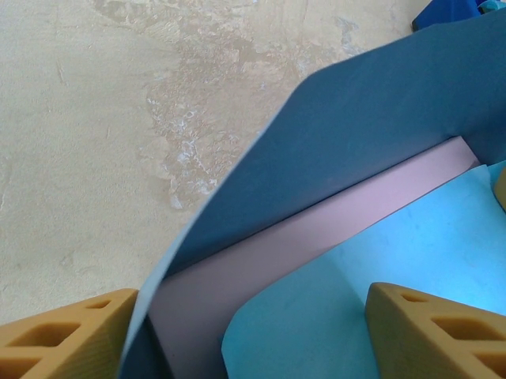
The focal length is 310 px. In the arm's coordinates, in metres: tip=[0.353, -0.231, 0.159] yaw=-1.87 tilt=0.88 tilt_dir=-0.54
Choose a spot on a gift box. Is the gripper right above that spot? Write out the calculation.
Gift box: pixel (316, 238)
Where the gripper would land: (252, 299)
Offset right in the image ≈ 0.020 m
Offset up in the image ≈ 0.020 m
Image right, in the arm's axes = (cos(yaw), sin(yaw)) = (cos(-1.87), sin(-1.87)) = (-0.295, -0.956)
Image up, in the arm's axes = (-sin(yaw), cos(yaw)) = (0.956, -0.295)
Move = offset right × image right + offset up × image up = 0.020 × (-0.295, -0.956) + 0.020 × (0.956, -0.295) = (0.013, -0.025) m
New position = tip + move = (0.353, -0.231) + (0.013, -0.025) = (0.366, -0.256) m
Distance to move = √(0.013² + (-0.025)²) = 0.028 m
Lined up (within 0.02 m)? 0.028 ≥ 0.02, so no
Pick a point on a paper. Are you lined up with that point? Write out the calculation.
Paper: pixel (371, 134)
Where the gripper would land: (252, 299)
Offset right in the image ≈ 0.026 m
Offset up in the image ≈ 0.044 m
Image right, in the arm's axes = (cos(yaw), sin(yaw)) = (cos(-1.87), sin(-1.87)) = (-0.295, -0.956)
Image up, in the arm's axes = (-sin(yaw), cos(yaw)) = (0.956, -0.295)
Move = offset right × image right + offset up × image up = 0.026 × (-0.295, -0.956) + 0.044 × (0.956, -0.295) = (0.034, -0.038) m
New position = tip + move = (0.353, -0.231) + (0.034, -0.038) = (0.387, -0.269) m
Distance to move = √(0.034² + (-0.038)²) = 0.051 m
Lined up (within 0.02 m)? 0.051 ≥ 0.02, so no
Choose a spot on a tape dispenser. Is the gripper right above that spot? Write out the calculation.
Tape dispenser: pixel (452, 12)
Where the gripper would land: (252, 299)
Offset right in the image ≈ 0.258 m
Offset up in the image ≈ 0.312 m
Image right, in the arm's axes = (cos(yaw), sin(yaw)) = (cos(-1.87), sin(-1.87)) = (-0.295, -0.956)
Image up, in the arm's axes = (-sin(yaw), cos(yaw)) = (0.956, -0.295)
Move = offset right × image right + offset up × image up = 0.258 × (-0.295, -0.956) + 0.312 × (0.956, -0.295) = (0.222, -0.339) m
New position = tip + move = (0.353, -0.231) + (0.222, -0.339) = (0.575, -0.570) m
Distance to move = √(0.222² + (-0.339)²) = 0.405 m
Lined up (within 0.02 m)? 0.405 ≥ 0.02, so no
